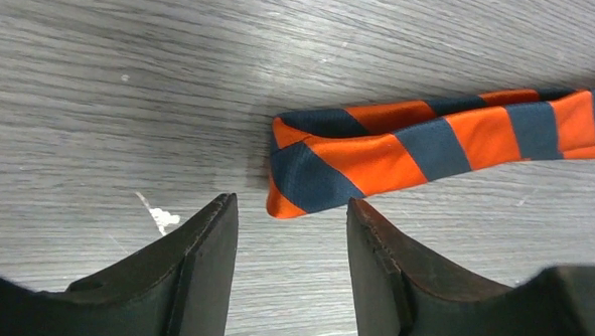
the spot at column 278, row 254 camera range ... 19 cm
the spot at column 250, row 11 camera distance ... 13 cm
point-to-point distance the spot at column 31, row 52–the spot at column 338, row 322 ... 18 cm
